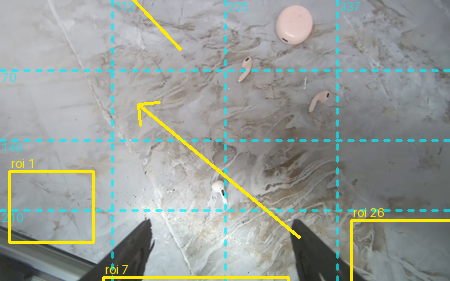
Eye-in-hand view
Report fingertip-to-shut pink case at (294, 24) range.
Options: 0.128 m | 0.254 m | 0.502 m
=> 0.254 m
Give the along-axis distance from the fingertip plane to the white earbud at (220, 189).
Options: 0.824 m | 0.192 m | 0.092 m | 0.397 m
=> 0.092 m
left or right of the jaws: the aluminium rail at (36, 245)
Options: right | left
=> left
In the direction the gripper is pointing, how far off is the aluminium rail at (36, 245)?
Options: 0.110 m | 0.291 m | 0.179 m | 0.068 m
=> 0.068 m
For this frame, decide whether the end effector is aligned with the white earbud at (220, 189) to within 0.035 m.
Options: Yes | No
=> No
